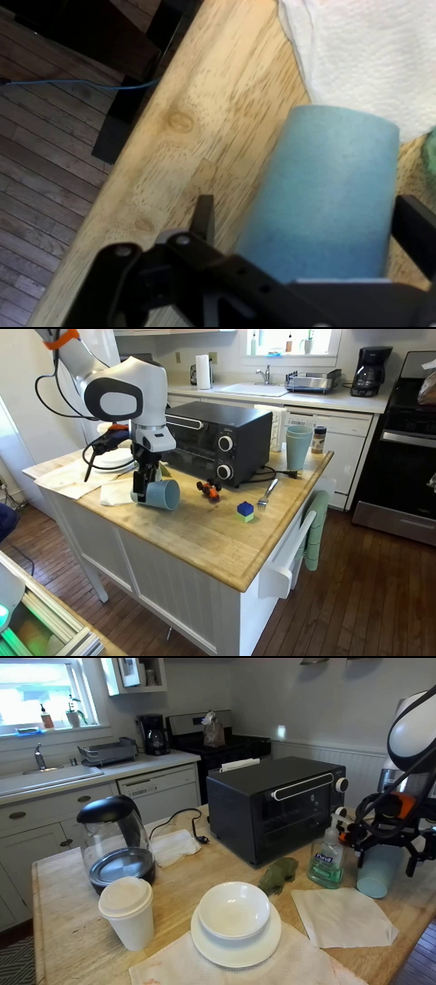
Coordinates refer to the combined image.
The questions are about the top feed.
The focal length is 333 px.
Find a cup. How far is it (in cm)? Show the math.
Pixel: (334, 176)
Edges: (259, 190), (393, 203)
Span in pixels = sqrt((393 - 259)^2 + (203 - 190)^2) = 135 px
Actual span ≈ 6.2 cm
Depth = focal length * actual span / span in pixels = 333 * 6.2 / 135 = 15.3 cm
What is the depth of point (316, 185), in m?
0.146
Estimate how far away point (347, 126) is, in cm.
15.2
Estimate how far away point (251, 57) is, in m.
0.193
